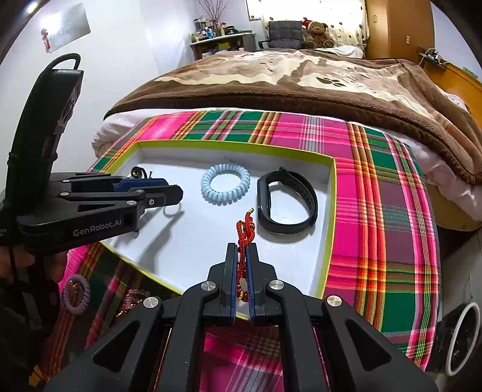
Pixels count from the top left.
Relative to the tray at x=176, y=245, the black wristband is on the right in the image.
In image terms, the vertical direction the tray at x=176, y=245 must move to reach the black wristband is up.
